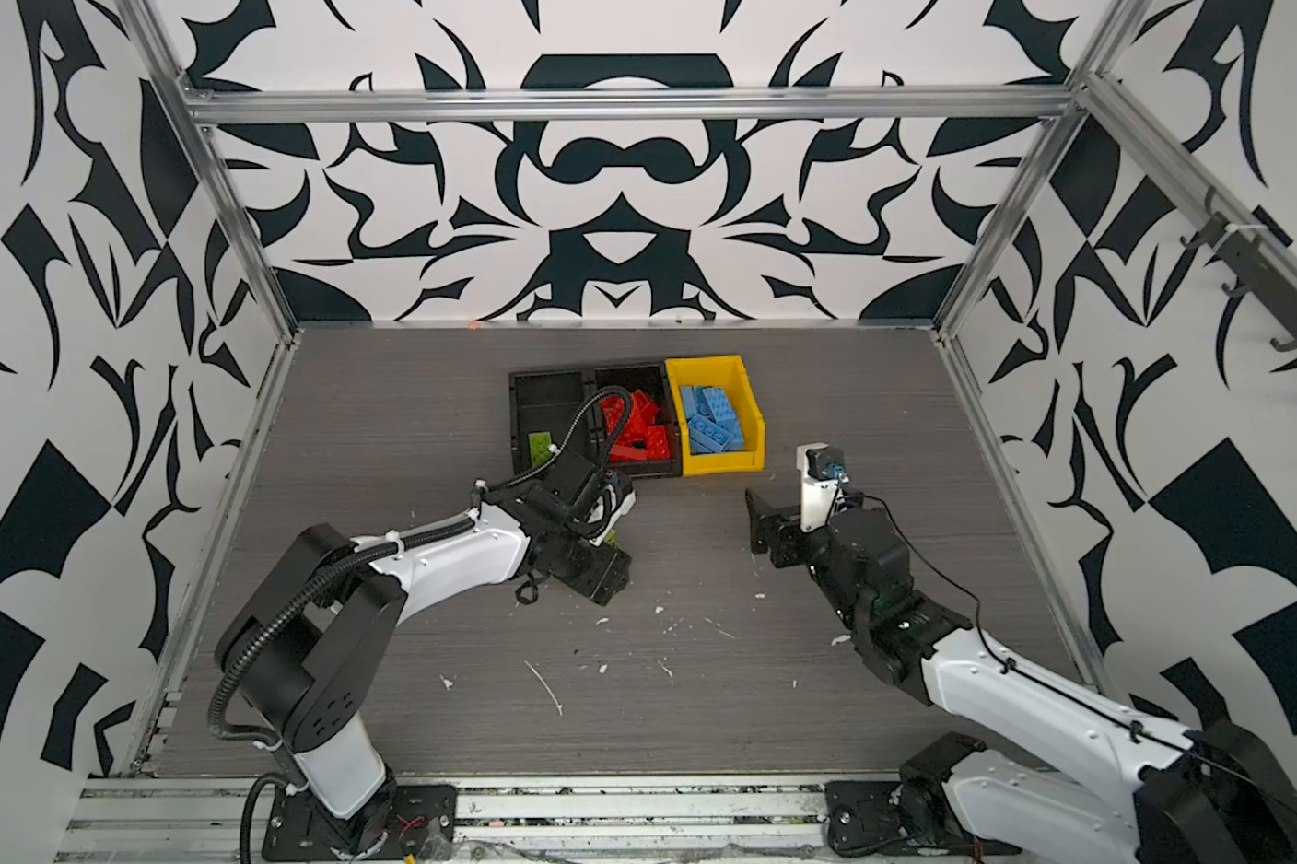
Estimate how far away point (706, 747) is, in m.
0.81
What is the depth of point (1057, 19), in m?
0.89
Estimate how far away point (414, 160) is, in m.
1.04
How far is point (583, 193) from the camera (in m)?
1.09
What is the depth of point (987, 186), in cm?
107.5
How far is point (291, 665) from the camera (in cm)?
46.0
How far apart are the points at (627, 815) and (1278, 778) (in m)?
0.56
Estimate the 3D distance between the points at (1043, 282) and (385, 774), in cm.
108.9
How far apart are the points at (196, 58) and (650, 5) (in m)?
0.59
